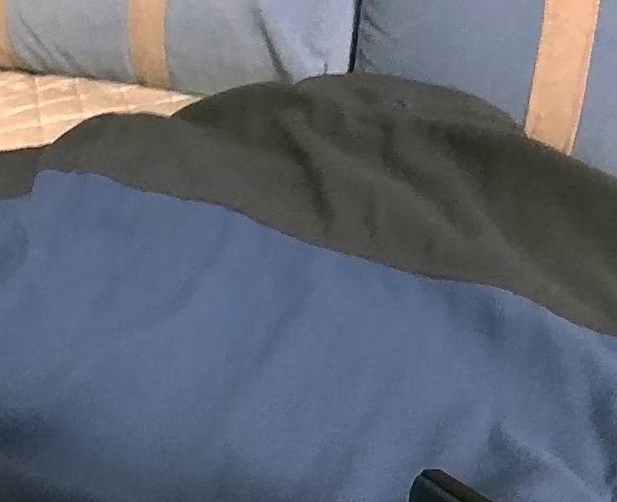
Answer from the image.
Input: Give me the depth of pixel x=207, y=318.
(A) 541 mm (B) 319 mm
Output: B
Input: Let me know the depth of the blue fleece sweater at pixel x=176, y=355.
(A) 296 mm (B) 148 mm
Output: A
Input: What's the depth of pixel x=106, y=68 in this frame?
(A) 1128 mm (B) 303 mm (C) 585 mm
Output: C
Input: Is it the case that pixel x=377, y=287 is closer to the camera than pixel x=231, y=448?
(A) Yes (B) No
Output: B
